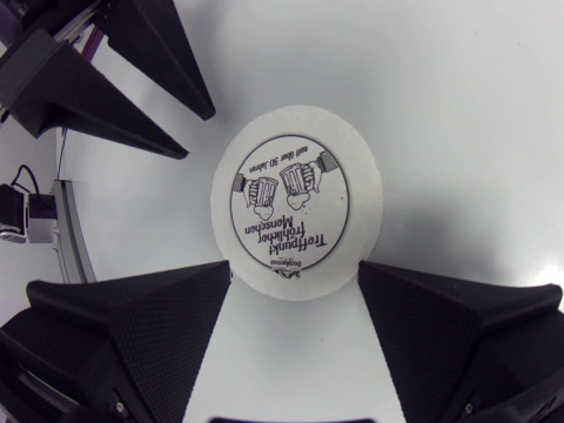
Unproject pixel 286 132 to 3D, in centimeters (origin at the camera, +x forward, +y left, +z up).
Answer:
(13.8, -0.2, 4.2)

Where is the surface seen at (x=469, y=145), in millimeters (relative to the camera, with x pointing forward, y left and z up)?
(91, -79, 27)

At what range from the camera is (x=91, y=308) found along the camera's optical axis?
4.6cm

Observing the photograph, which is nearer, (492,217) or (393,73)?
(492,217)

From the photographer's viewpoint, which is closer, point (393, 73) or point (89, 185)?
point (393, 73)

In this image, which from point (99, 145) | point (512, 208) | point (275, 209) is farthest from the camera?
point (99, 145)

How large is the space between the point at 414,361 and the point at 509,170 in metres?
0.09

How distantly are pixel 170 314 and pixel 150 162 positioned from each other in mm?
177

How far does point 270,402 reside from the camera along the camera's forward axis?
146 millimetres

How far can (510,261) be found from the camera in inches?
3.18

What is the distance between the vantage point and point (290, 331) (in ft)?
0.45

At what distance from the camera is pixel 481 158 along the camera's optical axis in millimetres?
88

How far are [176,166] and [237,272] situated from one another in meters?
0.09

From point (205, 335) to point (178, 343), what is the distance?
2.1 centimetres

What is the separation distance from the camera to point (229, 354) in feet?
0.54

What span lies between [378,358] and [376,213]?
0.07m

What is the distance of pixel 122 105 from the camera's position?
3.34 inches

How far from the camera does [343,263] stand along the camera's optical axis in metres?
0.12

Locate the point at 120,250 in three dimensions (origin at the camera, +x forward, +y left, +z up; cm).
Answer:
(24.8, 17.4, -4.4)

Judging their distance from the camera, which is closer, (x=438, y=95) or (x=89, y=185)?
(x=438, y=95)

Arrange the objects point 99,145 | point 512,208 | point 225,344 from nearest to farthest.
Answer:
point 512,208, point 225,344, point 99,145

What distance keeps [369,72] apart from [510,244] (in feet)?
0.34

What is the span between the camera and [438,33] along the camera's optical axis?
9.2cm
